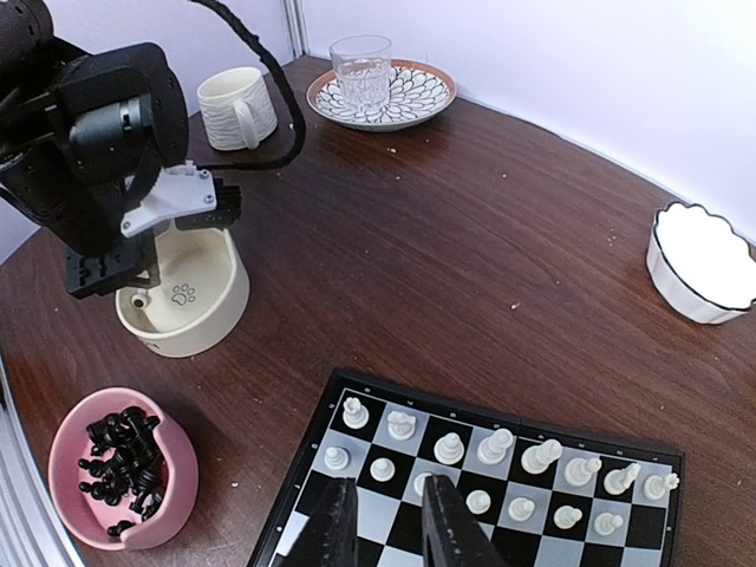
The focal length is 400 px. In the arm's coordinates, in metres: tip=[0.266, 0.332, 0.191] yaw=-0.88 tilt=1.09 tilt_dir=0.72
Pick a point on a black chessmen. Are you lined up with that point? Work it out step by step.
Black chessmen: at (132, 467)
Spot straight below the gripper: (405, 529)
Offset right in the picture ≈ -0.199 m
Offset up in the picture ≈ 0.026 m
Picture right, in the arm's axes = (cos(yaw), sin(yaw)) = (cos(-0.88), sin(-0.88)) = (0.637, -0.771)
Picture up, in the arm's axes = (-sin(yaw), cos(yaw)) = (0.771, 0.637)
Move = offset right × picture right + offset up × picture up = -0.199 × (0.637, -0.771) + 0.026 × (0.771, 0.637) = (-0.107, 0.170) m
Goal = tip + move = (0.266, 0.332) + (-0.107, 0.170) = (0.159, 0.502) m
Length of the move = √((-0.107)² + 0.170²) = 0.201 m
Lined up (within 0.02 m)? 0.201 ≥ 0.02, so no
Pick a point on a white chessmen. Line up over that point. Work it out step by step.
White chessmen: at (539, 455)
Spot straight below the gripper: (405, 529)
Offset right in the picture ≈ 0.084 m
Offset up in the picture ≈ 0.037 m
Picture right, in the arm's axes = (cos(yaw), sin(yaw)) = (cos(-0.88), sin(-0.88)) = (0.637, -0.771)
Picture up, in the arm's axes = (-sin(yaw), cos(yaw)) = (0.771, 0.637)
Move = offset right × picture right + offset up × picture up = 0.084 × (0.637, -0.771) + 0.037 × (0.771, 0.637) = (0.082, -0.041) m
Goal = tip + move = (0.266, 0.332) + (0.082, -0.041) = (0.348, 0.291) m
Length of the move = √(0.082² + (-0.041)²) = 0.092 m
Already lined up (within 0.02 m)? 0.092 ≥ 0.02, so no
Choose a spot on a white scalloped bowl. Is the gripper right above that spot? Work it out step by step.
White scalloped bowl: at (702, 266)
Spot straight below the gripper: (405, 529)
Offset right in the picture ≈ 0.329 m
Offset up in the picture ≈ 0.204 m
Picture right, in the arm's axes = (cos(yaw), sin(yaw)) = (cos(-0.88), sin(-0.88)) = (0.637, -0.771)
Picture up, in the arm's axes = (-sin(yaw), cos(yaw)) = (0.771, 0.637)
Move = offset right × picture right + offset up × picture up = 0.329 × (0.637, -0.771) + 0.204 × (0.771, 0.637) = (0.367, -0.124) m
Goal = tip + move = (0.266, 0.332) + (0.367, -0.124) = (0.633, 0.208) m
Length of the move = √(0.367² + (-0.124)²) = 0.387 m
Lined up (within 0.02 m)? 0.387 ≥ 0.02, so no
